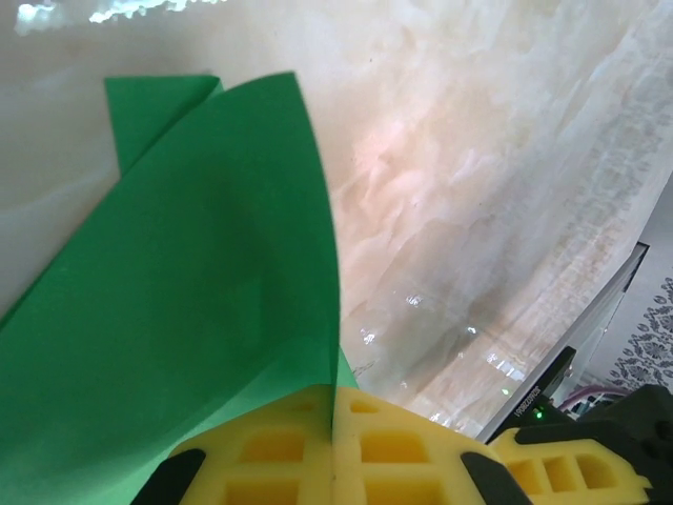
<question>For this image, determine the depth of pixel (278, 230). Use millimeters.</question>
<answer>It's 80 mm away.</answer>
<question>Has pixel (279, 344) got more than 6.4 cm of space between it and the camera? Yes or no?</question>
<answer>yes</answer>
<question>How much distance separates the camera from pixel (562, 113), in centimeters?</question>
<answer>Around 15.8 cm.</answer>
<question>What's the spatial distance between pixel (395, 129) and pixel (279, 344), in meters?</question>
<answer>My estimate is 0.057 m.</answer>
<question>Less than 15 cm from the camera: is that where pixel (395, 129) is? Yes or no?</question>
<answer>yes</answer>
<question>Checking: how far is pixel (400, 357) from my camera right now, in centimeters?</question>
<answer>15.7 cm from the camera.</answer>
